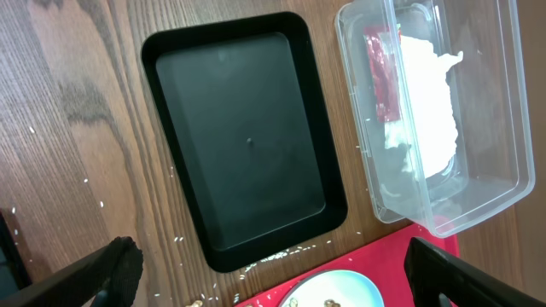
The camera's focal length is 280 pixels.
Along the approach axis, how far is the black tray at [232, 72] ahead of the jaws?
Approximately 27.7 centimeters
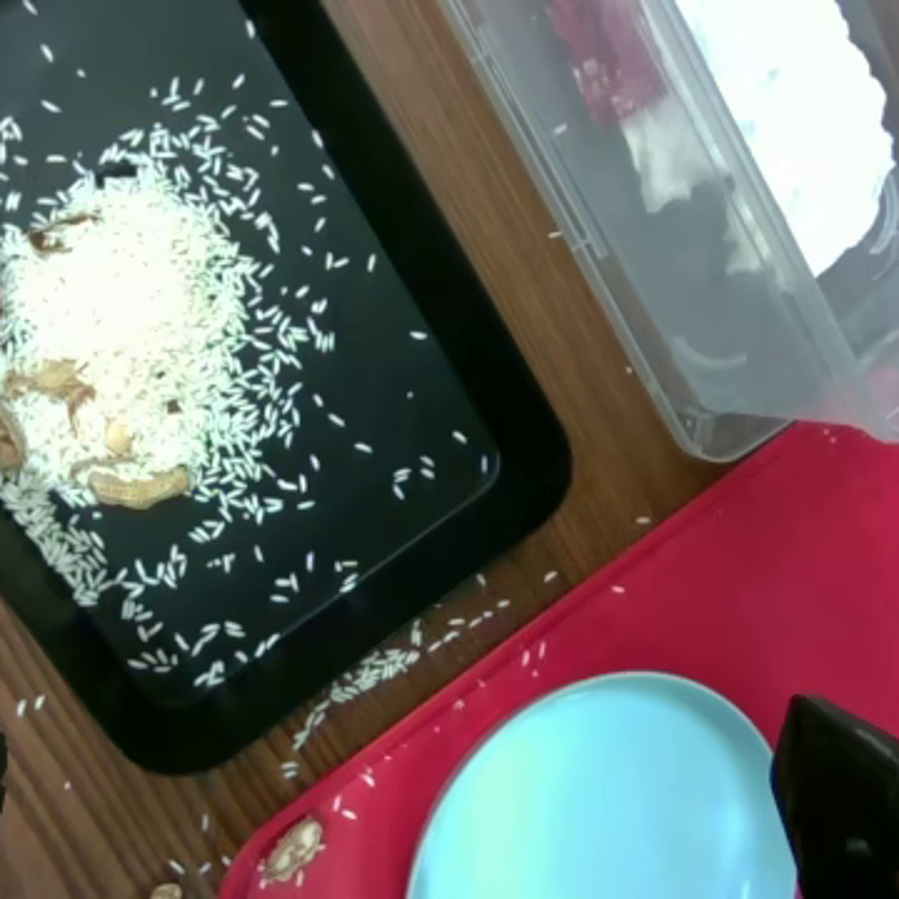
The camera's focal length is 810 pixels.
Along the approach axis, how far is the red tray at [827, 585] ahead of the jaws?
Approximately 24.9 centimeters
